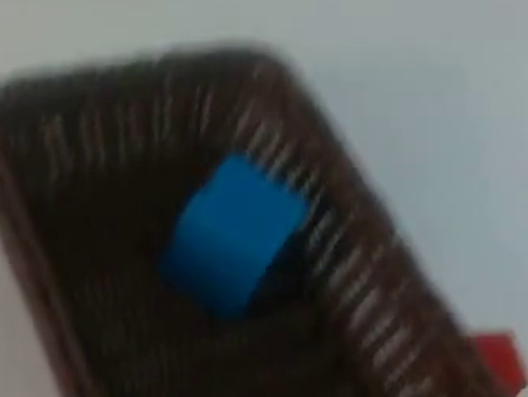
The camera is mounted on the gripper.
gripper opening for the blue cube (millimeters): 50
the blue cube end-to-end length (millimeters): 72
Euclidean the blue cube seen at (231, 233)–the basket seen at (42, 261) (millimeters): 93
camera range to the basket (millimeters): 423
